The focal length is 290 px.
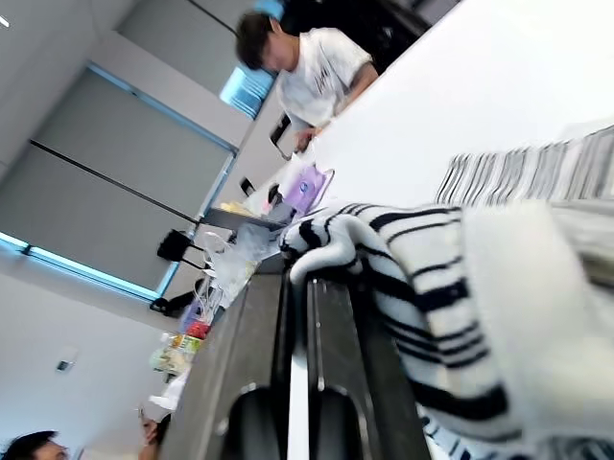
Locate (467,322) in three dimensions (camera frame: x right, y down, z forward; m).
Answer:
(0.041, 0.020, 0.074)

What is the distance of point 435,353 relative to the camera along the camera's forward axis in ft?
0.24

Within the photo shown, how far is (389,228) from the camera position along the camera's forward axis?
81 millimetres

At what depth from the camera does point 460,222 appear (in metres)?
0.08

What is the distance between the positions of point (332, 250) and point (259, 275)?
2.0 cm

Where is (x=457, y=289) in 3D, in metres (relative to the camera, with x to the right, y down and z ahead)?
(0.038, 0.011, 0.074)

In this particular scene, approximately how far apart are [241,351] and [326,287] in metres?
0.02

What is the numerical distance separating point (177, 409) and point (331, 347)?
0.105 ft

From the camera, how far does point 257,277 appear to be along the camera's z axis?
0.244ft

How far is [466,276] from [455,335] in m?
0.02

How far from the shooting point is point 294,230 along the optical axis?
0.09m

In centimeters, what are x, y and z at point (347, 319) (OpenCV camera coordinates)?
(0.8, 1.6, 6.2)

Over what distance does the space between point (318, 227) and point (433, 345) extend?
42 mm

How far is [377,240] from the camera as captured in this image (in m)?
0.08

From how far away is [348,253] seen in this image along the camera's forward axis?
0.238ft

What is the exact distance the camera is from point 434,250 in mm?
78

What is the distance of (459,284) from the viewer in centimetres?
7.4
